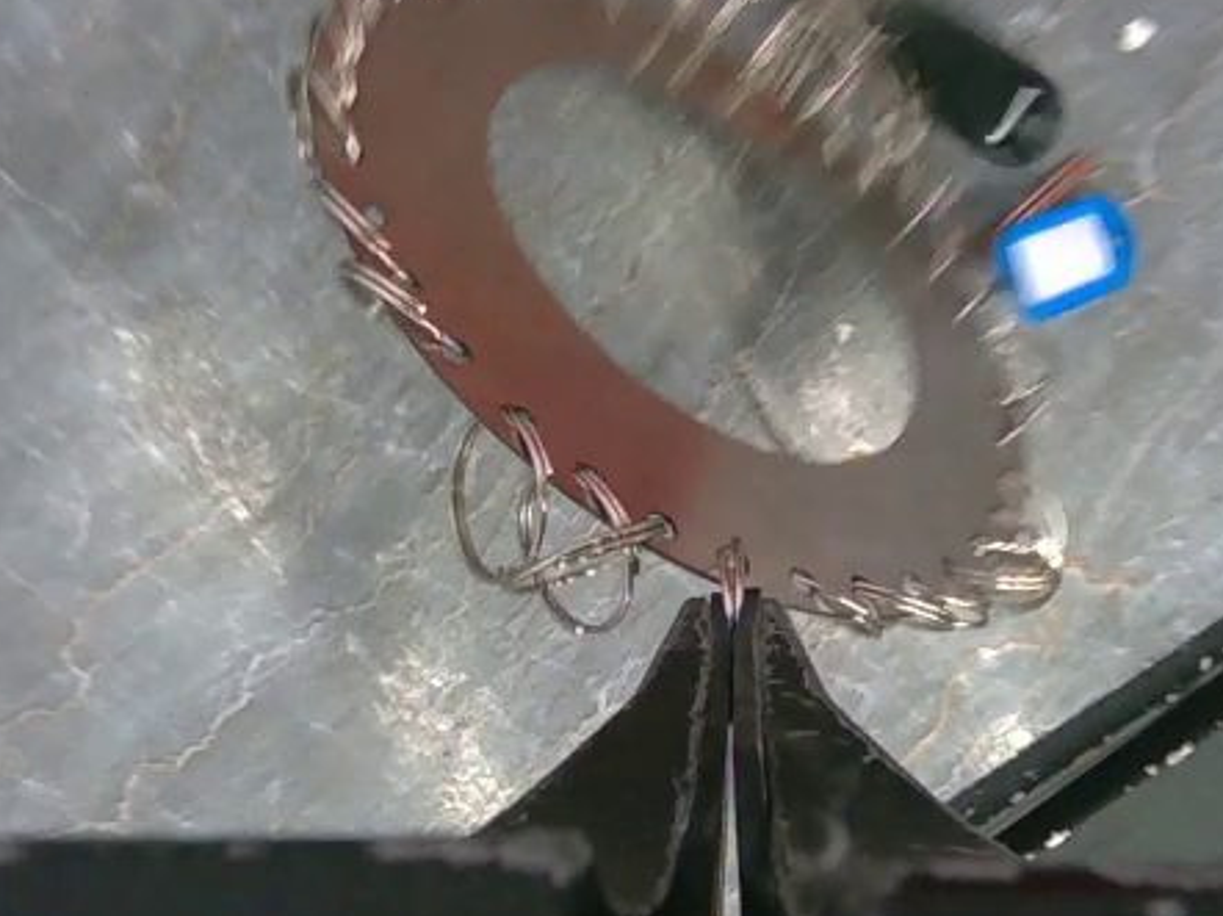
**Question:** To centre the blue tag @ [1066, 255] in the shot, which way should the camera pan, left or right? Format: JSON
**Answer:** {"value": "right"}

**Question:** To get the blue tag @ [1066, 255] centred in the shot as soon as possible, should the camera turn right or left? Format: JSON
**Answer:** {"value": "right"}

